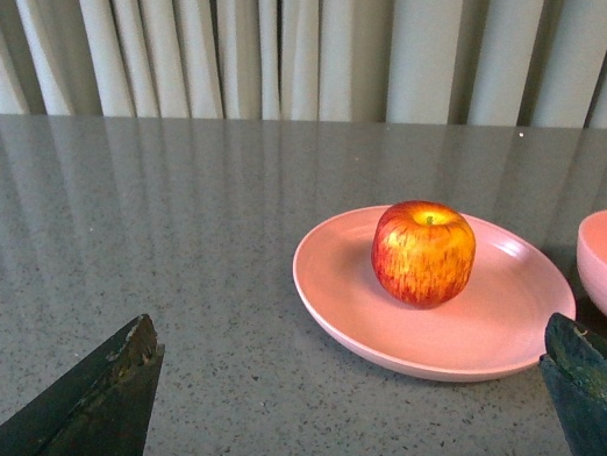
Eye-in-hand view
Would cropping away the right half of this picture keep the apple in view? no
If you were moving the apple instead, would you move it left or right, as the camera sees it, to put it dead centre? left
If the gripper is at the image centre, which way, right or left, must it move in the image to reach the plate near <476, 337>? right
